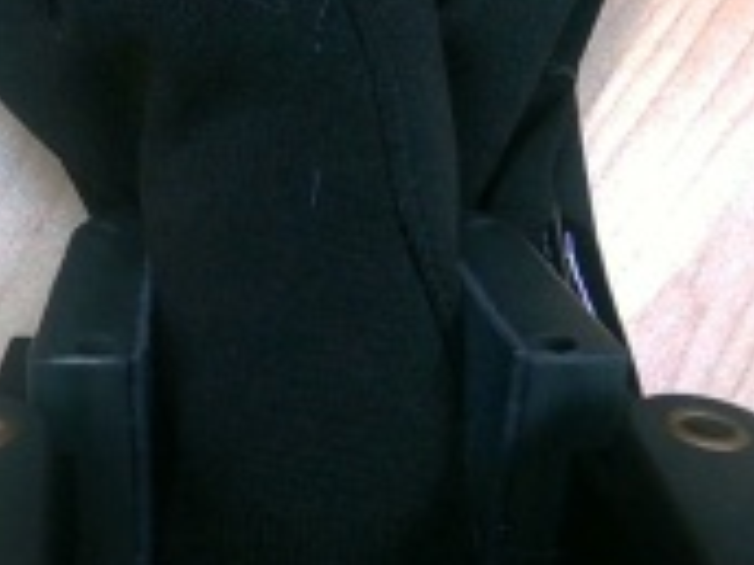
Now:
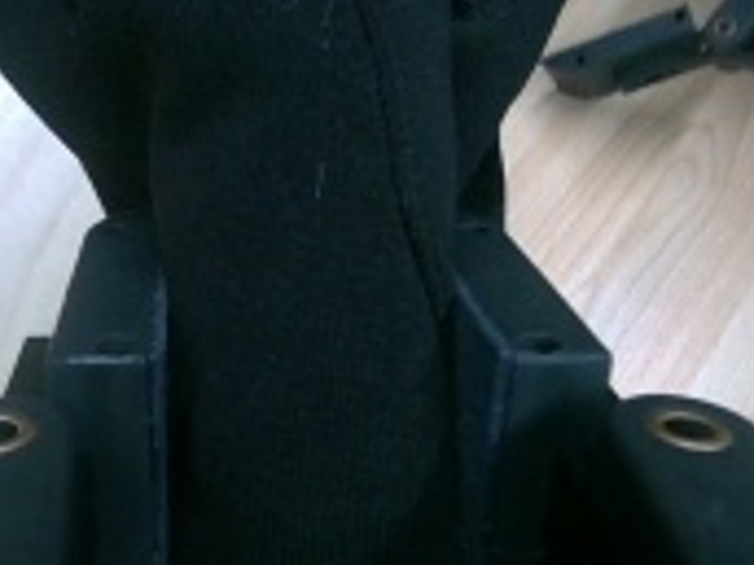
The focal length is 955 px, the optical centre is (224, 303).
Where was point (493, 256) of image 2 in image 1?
on the gripper
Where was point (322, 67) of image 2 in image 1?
moved
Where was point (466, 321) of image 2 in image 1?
on the gripper
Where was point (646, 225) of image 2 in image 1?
out of view
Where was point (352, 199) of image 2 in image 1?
moved
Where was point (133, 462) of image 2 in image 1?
on the gripper
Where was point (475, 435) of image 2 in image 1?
on the gripper
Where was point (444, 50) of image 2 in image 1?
on the gripper
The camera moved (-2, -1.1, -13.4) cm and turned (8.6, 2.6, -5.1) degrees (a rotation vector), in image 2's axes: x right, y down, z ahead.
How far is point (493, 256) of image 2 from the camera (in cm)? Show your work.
Match in image 1: it moves with the camera, so can't triangulate
Depth by eye: about 10.1 cm
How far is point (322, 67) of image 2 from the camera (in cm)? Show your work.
Match in image 1: it moved, so can't triangulate
Depth by eye: about 9.0 cm
